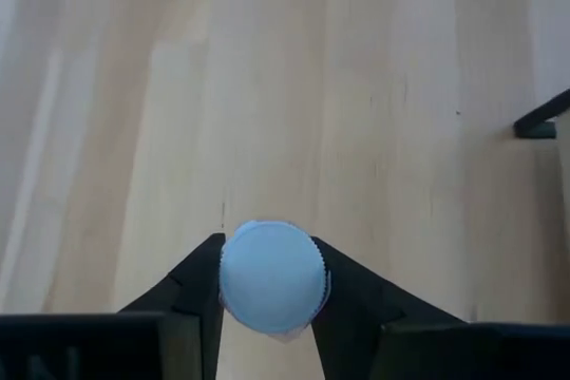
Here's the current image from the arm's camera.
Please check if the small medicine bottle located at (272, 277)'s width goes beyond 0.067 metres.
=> Nope.
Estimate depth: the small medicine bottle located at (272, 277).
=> It's roughly 8.1 centimetres from the lens.
